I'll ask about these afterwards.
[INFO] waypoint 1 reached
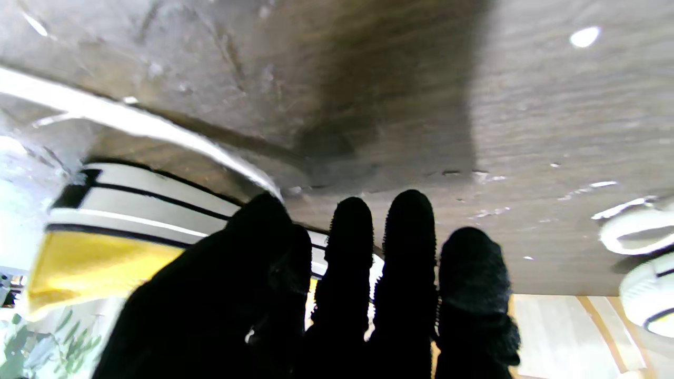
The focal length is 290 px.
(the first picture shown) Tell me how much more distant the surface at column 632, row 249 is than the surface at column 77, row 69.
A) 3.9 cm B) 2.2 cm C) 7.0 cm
C
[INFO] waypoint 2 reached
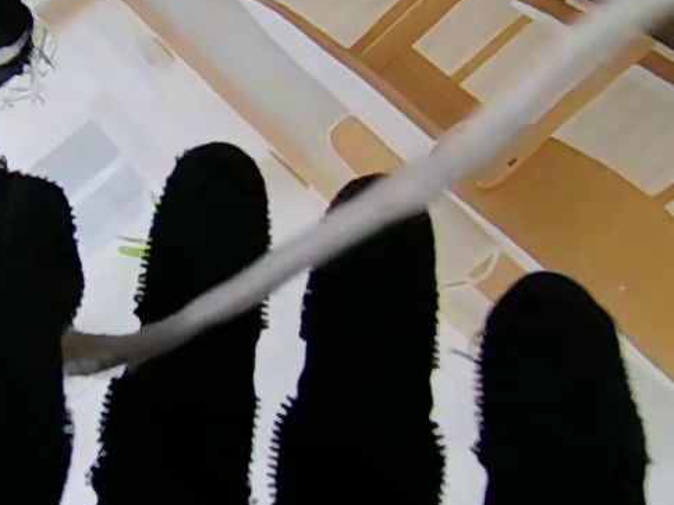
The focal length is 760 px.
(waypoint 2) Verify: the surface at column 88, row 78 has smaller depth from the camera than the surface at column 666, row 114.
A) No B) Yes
A
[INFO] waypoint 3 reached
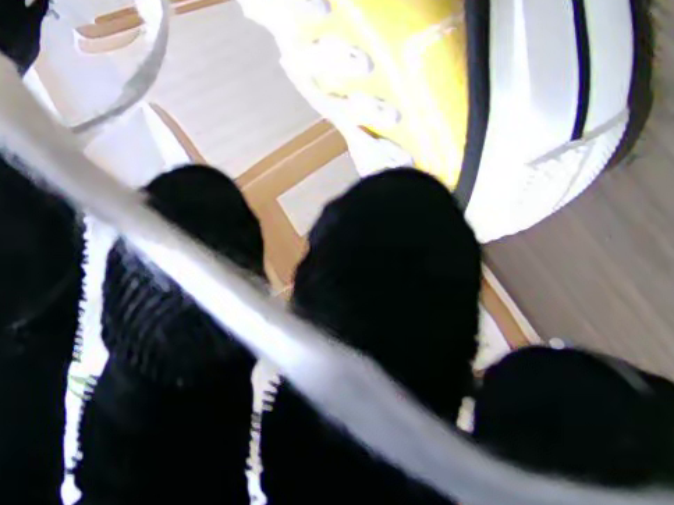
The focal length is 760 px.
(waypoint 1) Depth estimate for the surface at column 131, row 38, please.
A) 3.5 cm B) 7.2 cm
B
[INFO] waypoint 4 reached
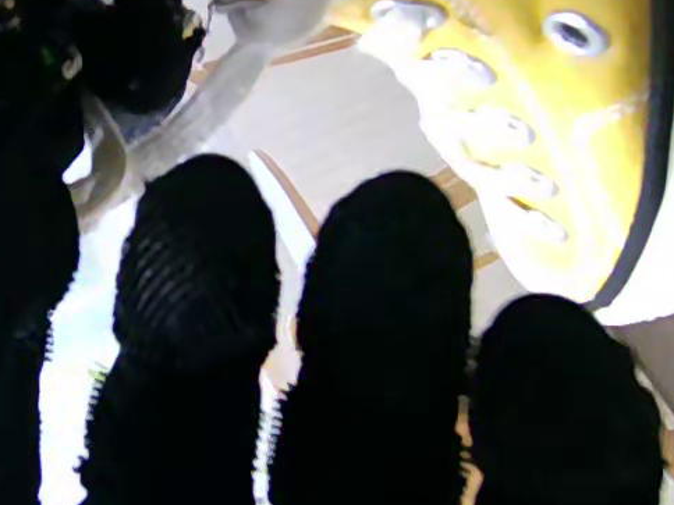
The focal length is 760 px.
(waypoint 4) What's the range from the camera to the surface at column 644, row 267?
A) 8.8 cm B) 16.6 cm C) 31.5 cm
B
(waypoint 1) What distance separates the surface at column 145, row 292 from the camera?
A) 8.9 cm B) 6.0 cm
B
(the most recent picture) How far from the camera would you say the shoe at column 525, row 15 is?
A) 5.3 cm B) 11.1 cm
B
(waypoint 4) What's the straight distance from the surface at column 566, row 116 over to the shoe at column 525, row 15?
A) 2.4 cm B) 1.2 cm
A
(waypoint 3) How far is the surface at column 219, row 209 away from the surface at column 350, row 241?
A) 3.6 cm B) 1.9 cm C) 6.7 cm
B
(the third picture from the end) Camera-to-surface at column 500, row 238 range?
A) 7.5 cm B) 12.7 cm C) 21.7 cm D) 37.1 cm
D
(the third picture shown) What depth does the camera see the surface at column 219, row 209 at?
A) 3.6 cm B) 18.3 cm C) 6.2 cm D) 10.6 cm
D
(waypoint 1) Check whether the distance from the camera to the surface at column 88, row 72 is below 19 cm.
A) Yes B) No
A
